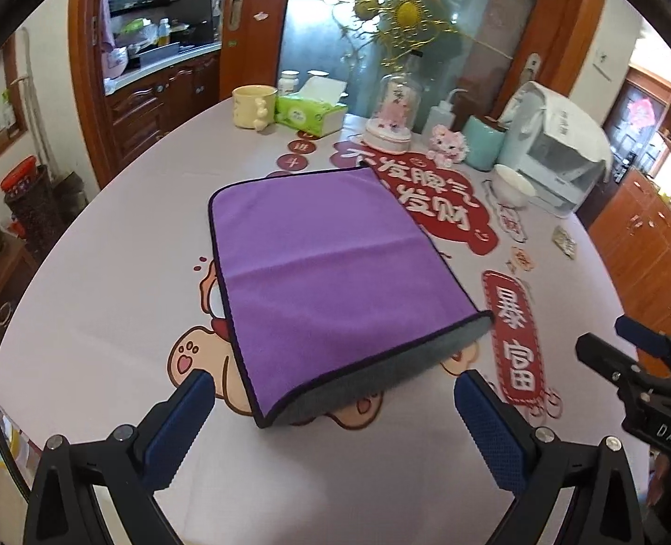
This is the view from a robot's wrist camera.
### Depth to pixel [527, 357], please. A rough figure will do.
315 mm

### Depth-wise, pixel [130, 351] or pixel [394, 515]: which comes first?
Pixel [394, 515]

### Could you tell me how far apart pixel [331, 146] and pixel [394, 515] really are? A rough figure will do.
595 mm

### Would pixel [399, 389] be more than 700 mm from the camera in this shot?
No

### Tell me the distance from the viewpoint to pixel [331, 146]. A rough figure will do.
545 mm

